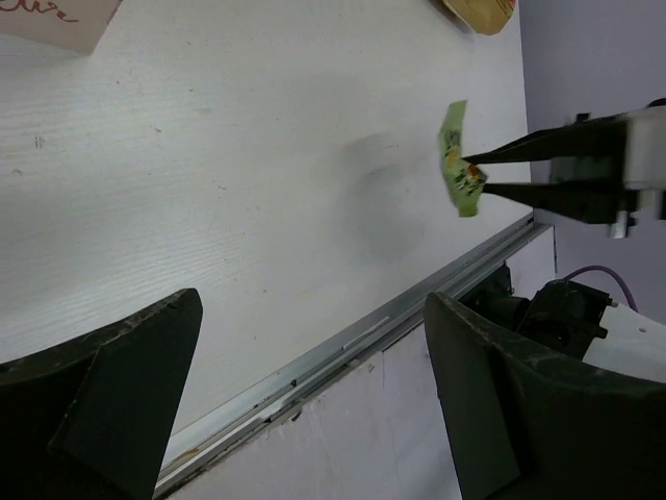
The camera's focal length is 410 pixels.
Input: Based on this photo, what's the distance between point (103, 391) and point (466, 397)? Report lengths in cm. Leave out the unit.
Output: 8.6
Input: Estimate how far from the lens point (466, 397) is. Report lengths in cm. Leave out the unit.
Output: 10.4
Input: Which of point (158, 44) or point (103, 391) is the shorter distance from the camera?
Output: point (103, 391)
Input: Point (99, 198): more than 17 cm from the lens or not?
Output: yes
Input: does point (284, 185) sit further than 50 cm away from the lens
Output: no
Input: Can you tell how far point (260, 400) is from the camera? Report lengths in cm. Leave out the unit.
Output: 33.6
